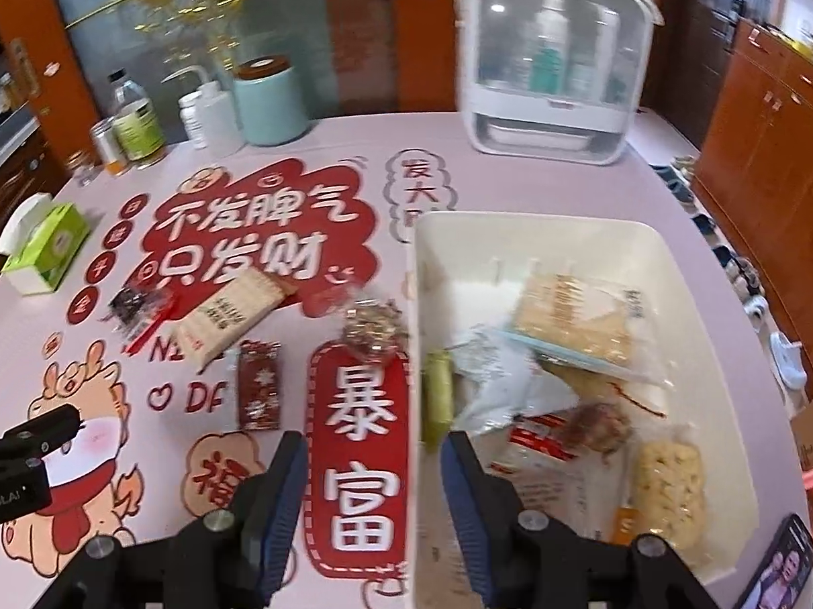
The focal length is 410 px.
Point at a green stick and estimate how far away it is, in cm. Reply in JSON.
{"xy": [437, 404], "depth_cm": 29.1}
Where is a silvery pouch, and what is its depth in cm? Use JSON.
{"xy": [491, 383], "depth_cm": 27.0}
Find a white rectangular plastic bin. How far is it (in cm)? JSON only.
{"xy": [667, 292], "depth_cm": 30.6}
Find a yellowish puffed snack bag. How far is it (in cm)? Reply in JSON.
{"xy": [672, 487], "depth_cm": 22.6}
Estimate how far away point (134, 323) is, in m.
0.415
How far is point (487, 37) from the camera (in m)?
0.406
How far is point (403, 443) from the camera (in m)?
0.322
